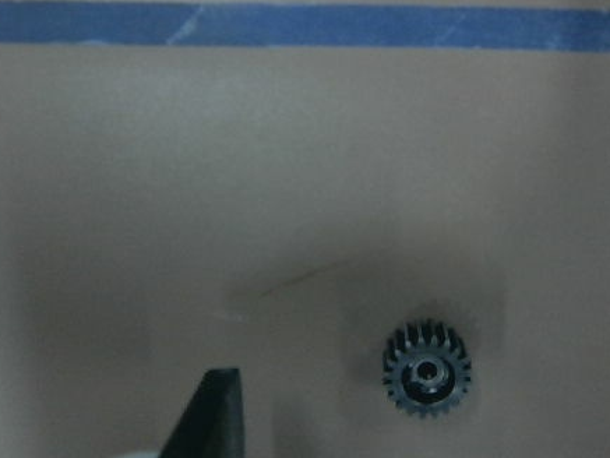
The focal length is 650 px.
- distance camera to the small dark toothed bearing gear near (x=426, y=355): 15.8 centimetres.
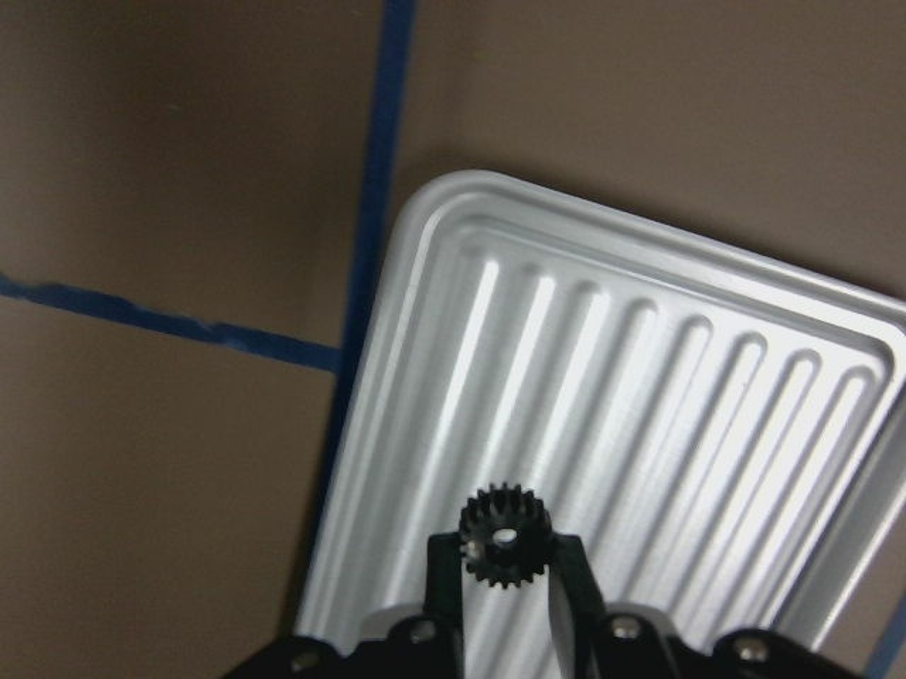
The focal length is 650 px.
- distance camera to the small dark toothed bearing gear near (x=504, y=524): 15.0 centimetres.
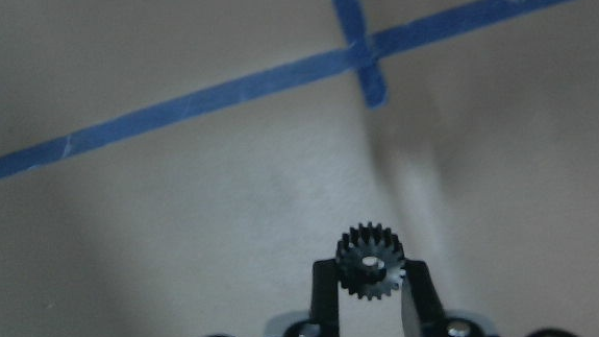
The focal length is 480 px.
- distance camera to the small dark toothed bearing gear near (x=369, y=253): 14.8 centimetres.
